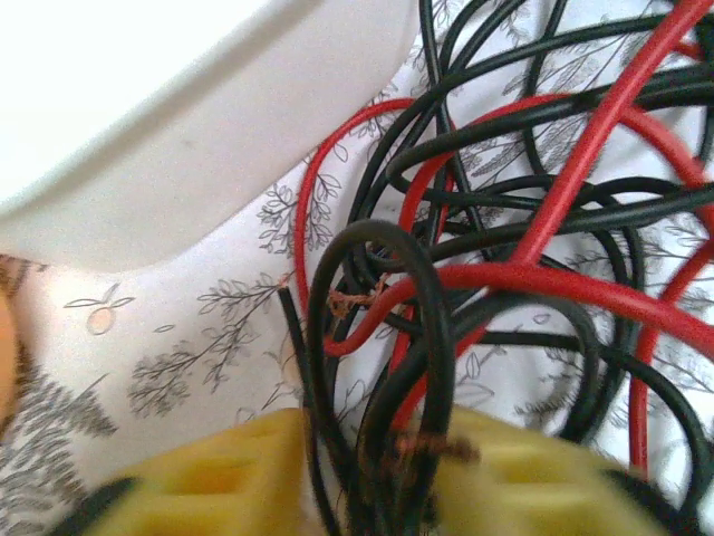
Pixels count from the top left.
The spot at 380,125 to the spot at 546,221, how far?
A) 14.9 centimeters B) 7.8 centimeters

B

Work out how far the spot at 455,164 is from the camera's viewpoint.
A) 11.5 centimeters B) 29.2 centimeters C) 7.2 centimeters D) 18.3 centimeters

A

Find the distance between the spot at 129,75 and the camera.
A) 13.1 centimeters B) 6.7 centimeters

B

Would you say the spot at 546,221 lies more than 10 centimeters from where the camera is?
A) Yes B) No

B

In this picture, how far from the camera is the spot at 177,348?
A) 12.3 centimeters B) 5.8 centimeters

A

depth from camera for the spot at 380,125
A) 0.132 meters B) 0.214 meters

A

